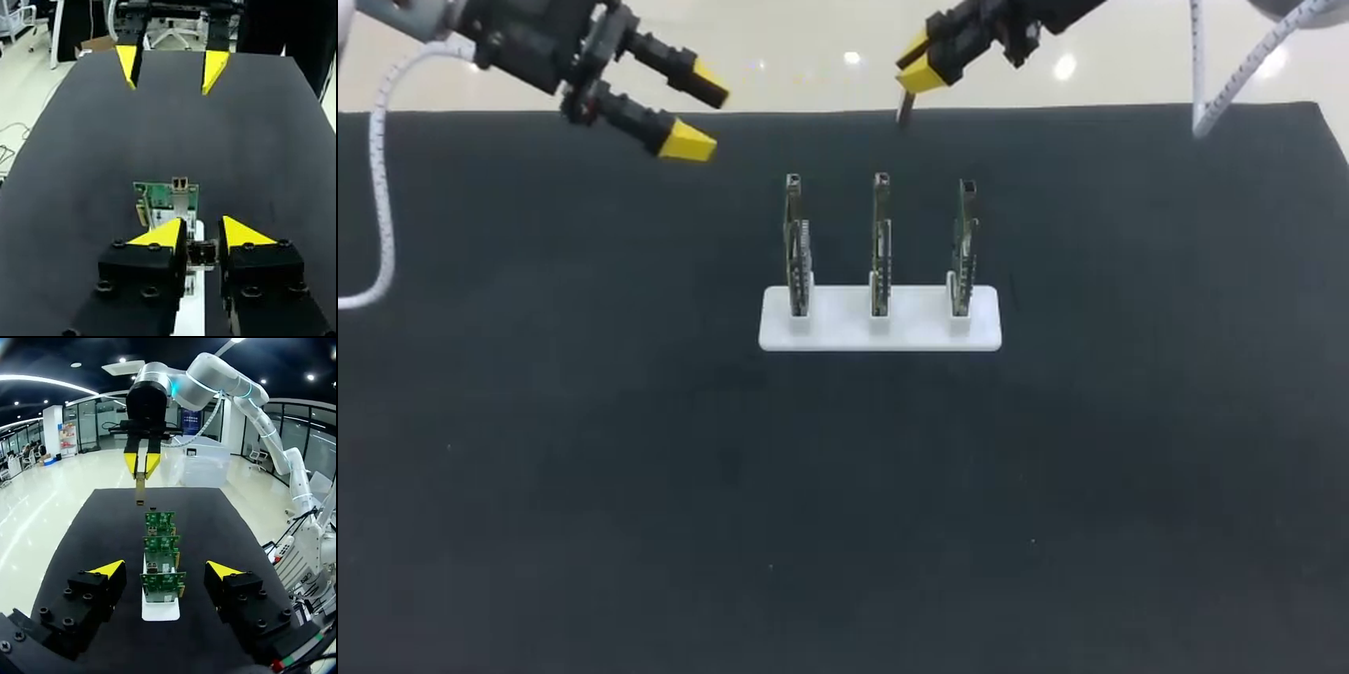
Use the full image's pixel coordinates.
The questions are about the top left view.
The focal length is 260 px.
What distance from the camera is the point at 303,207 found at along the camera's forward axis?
373 millimetres

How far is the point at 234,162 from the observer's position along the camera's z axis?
0.446m

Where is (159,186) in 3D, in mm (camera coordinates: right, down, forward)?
(-8, 19, 255)

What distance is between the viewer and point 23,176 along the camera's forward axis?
0.459 metres

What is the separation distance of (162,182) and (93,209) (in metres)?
0.124

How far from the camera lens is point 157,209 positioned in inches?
11.32

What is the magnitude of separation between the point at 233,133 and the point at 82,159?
29.6cm

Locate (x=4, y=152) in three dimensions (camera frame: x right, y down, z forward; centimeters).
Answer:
(-118.6, -5.7, 159.9)

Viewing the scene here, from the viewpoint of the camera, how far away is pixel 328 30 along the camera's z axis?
0.676 meters

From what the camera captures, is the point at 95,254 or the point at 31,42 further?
the point at 31,42

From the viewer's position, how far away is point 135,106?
565 mm

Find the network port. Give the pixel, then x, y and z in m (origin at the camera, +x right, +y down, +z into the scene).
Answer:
[180,183], at (0.012, 0.014, 0.244)

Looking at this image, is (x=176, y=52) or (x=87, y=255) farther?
(x=176, y=52)

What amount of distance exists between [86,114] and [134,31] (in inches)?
14.62

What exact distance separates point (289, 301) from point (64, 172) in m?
0.457

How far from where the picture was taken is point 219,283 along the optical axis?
321mm

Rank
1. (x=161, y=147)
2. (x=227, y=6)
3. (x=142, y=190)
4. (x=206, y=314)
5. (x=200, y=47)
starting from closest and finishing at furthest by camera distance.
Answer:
1. (x=227, y=6)
2. (x=142, y=190)
3. (x=206, y=314)
4. (x=161, y=147)
5. (x=200, y=47)

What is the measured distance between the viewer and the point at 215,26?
21.4cm
